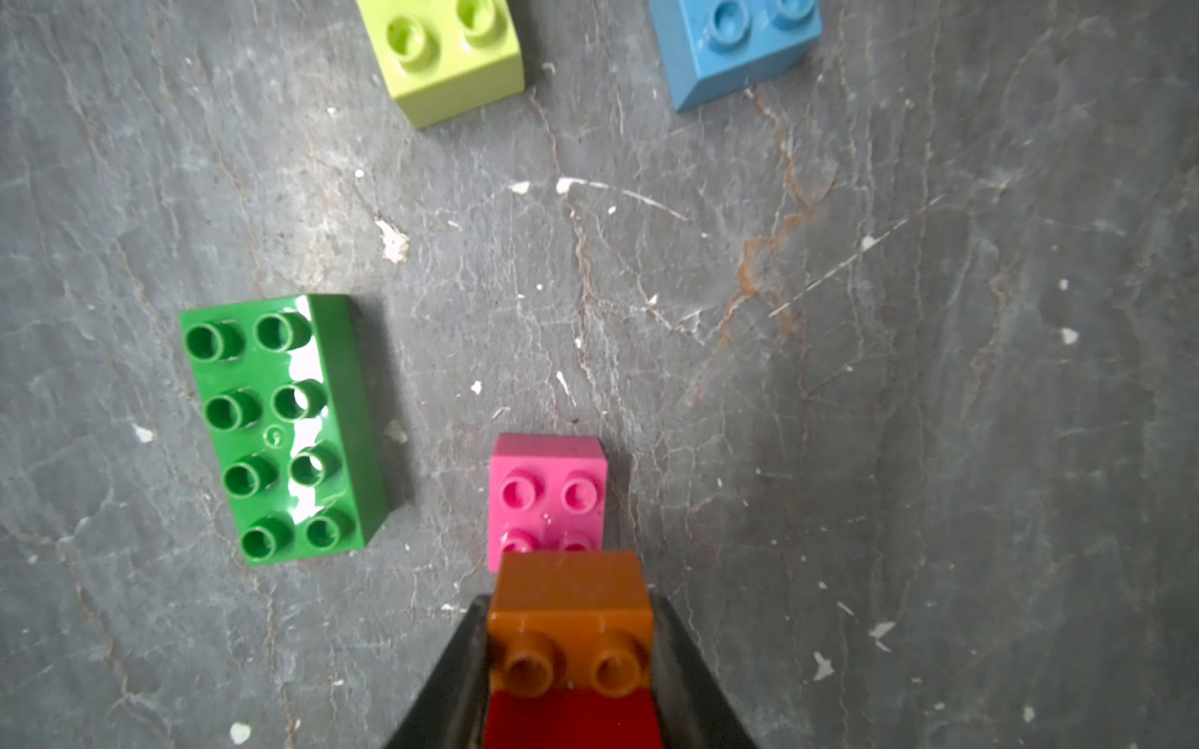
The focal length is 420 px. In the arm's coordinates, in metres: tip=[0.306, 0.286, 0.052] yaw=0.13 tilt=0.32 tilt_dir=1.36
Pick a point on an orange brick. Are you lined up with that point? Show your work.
Orange brick: pixel (572, 617)
Where the gripper would land: (580, 615)
Error right in the picture ~ -0.003 m
Error up in the picture ~ 0.010 m
Picture right, in the arm's axes = (cos(yaw), sin(yaw)) = (cos(0.13), sin(0.13)) = (0.992, 0.130)
Picture up, in the arm's axes = (-sin(yaw), cos(yaw)) = (-0.130, 0.992)
Move = error right * picture right + error up * picture up = -0.003 * (0.992, 0.130) + 0.010 * (-0.130, 0.992) = (-0.004, 0.010) m
New position = tip + move = (0.306, 0.286) + (-0.004, 0.010) = (0.302, 0.296) m
Distance to move = sqrt((-0.004)**2 + 0.010**2) = 0.011 m
Lined up (within 0.02 m)? 0.011 < 0.02, so yes
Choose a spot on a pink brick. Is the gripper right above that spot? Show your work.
Pink brick: pixel (547, 490)
Where the gripper would land: (580, 615)
Error right in the picture ~ -0.006 m
Error up in the picture ~ 0.019 m
Picture right, in the arm's axes = (cos(yaw), sin(yaw)) = (cos(0.13), sin(0.13)) = (0.992, 0.130)
Picture up, in the arm's axes = (-sin(yaw), cos(yaw)) = (-0.130, 0.992)
Move = error right * picture right + error up * picture up = -0.006 * (0.992, 0.130) + 0.019 * (-0.130, 0.992) = (-0.008, 0.018) m
New position = tip + move = (0.306, 0.286) + (-0.008, 0.018) = (0.298, 0.304) m
Distance to move = sqrt((-0.008)**2 + 0.018**2) = 0.01970 m
Lined up (within 0.02 m)? 0.01970 < 0.02, so yes
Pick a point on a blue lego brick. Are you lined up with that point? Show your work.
Blue lego brick: pixel (726, 42)
Where the gripper would land: (580, 615)
Error right in the picture ~ 0.035 m
Error up in the picture ~ 0.120 m
Picture right, in the arm's axes = (cos(yaw), sin(yaw)) = (cos(0.13), sin(0.13)) = (0.992, 0.130)
Picture up, in the arm's axes = (-sin(yaw), cos(yaw)) = (-0.130, 0.992)
Move = error right * picture right + error up * picture up = 0.035 * (0.992, 0.130) + 0.120 * (-0.130, 0.992) = (0.019, 0.124) m
New position = tip + move = (0.306, 0.286) + (0.019, 0.124) = (0.325, 0.410) m
Distance to move = sqrt(0.019**2 + 0.124**2) = 0.125 m
Lined up (within 0.02 m)? 0.125 >= 0.02, so no
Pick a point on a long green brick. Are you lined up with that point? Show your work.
Long green brick: pixel (272, 354)
Where the gripper would land: (580, 615)
Error right in the picture ~ -0.074 m
Error up in the picture ~ 0.053 m
Picture right, in the arm's axes = (cos(yaw), sin(yaw)) = (cos(0.13), sin(0.13)) = (0.992, 0.130)
Picture up, in the arm's axes = (-sin(yaw), cos(yaw)) = (-0.130, 0.992)
Move = error right * picture right + error up * picture up = -0.074 * (0.992, 0.130) + 0.053 * (-0.130, 0.992) = (-0.080, 0.043) m
New position = tip + move = (0.306, 0.286) + (-0.080, 0.043) = (0.226, 0.329) m
Distance to move = sqrt((-0.080)**2 + 0.043**2) = 0.091 m
Lined up (within 0.02 m)? 0.091 >= 0.02, so no
